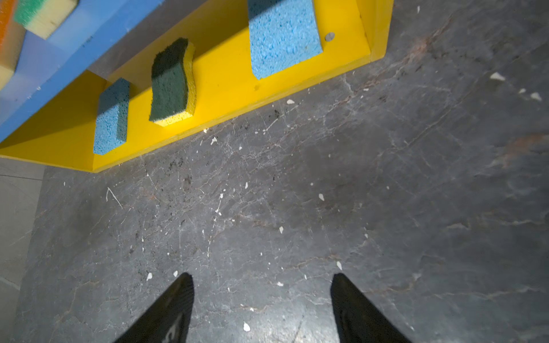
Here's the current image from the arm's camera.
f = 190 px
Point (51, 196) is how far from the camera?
47.2 cm
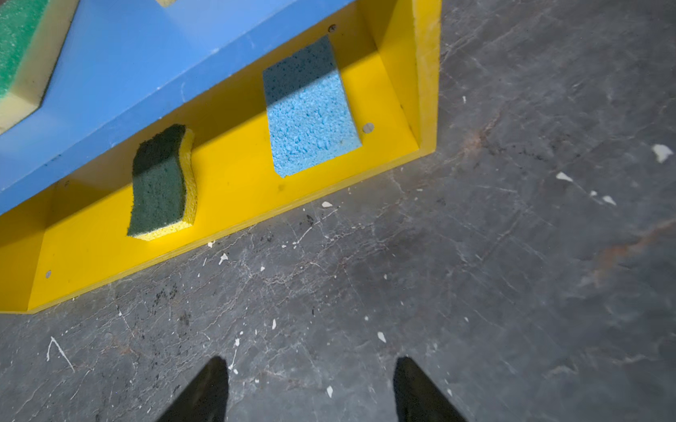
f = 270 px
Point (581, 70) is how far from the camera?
20.8 cm
